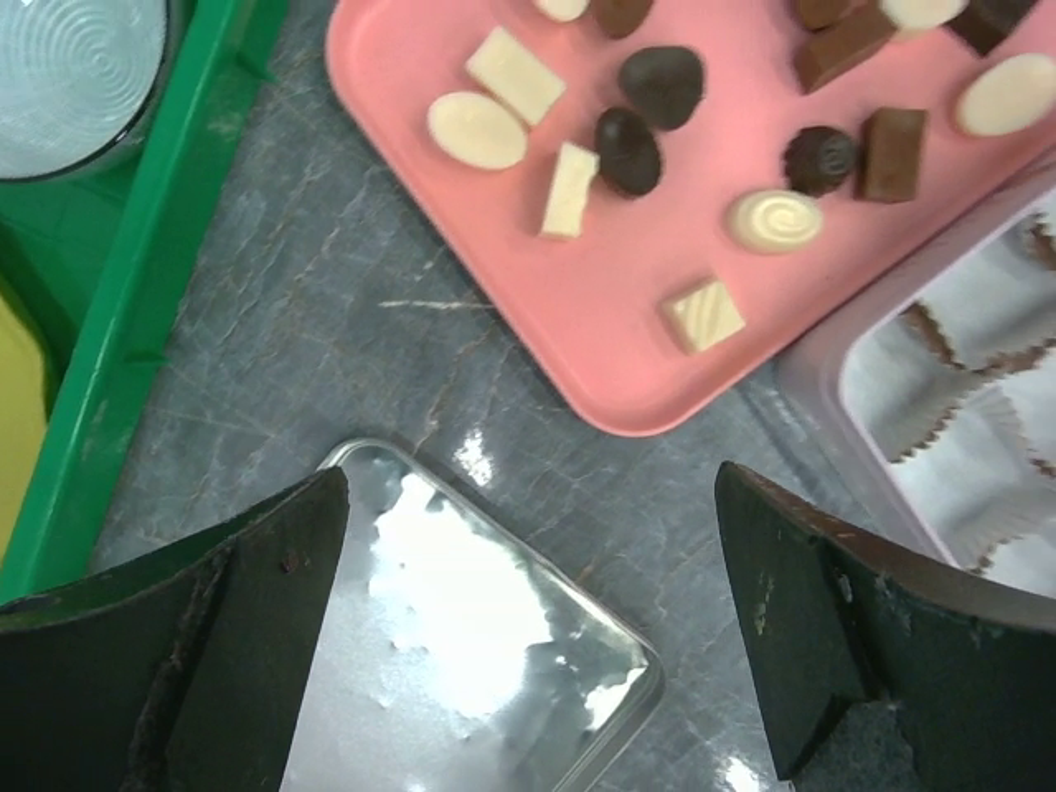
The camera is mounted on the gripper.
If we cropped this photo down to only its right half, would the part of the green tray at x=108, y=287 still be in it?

No

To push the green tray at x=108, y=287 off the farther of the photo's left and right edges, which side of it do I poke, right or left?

Left

